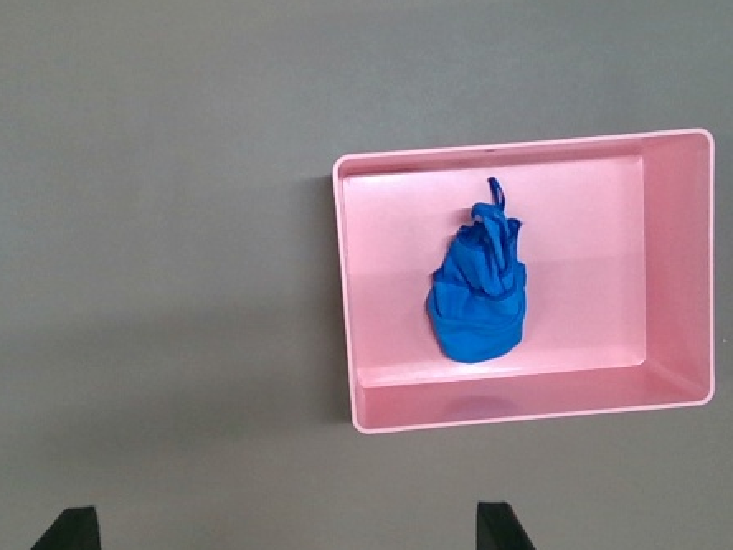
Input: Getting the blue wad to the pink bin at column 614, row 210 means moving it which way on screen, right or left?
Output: right
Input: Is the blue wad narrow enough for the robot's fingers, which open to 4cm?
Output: No
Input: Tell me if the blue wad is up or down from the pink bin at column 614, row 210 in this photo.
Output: down
